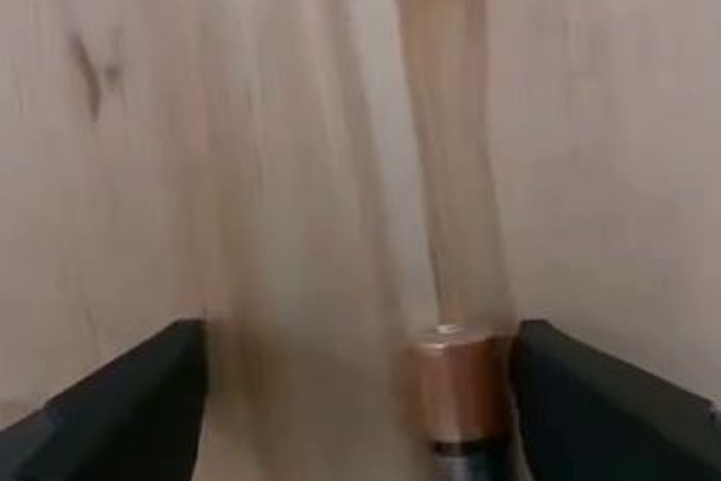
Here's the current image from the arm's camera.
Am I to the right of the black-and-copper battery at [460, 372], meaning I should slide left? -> no
